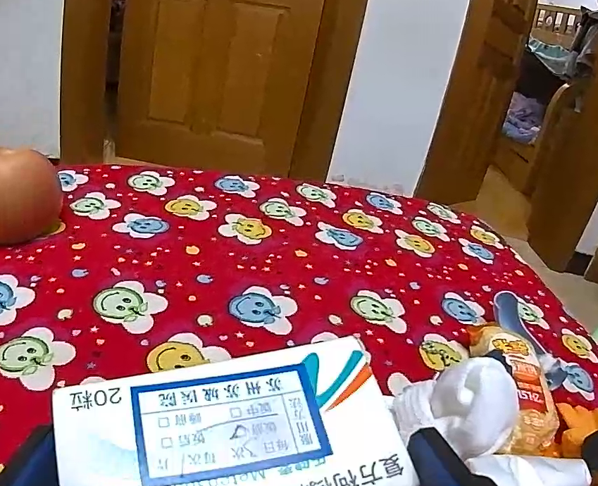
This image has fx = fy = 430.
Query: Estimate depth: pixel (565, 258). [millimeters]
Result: About 1906 millimeters.
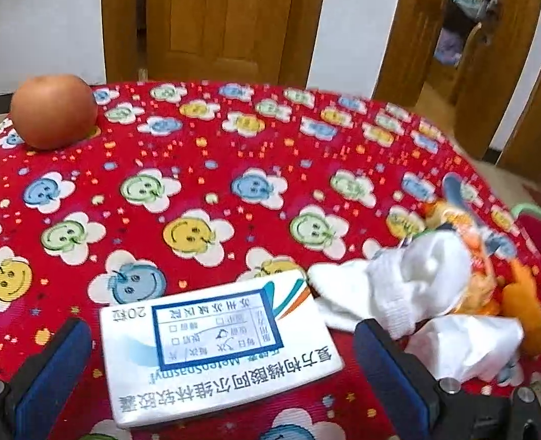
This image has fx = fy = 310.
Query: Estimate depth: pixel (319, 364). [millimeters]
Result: About 111 millimeters.
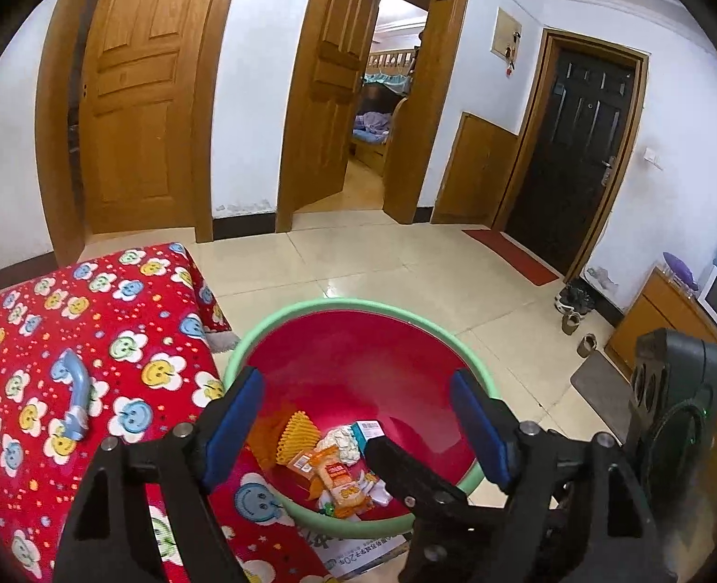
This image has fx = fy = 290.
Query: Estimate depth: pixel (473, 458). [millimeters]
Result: About 193 millimeters.
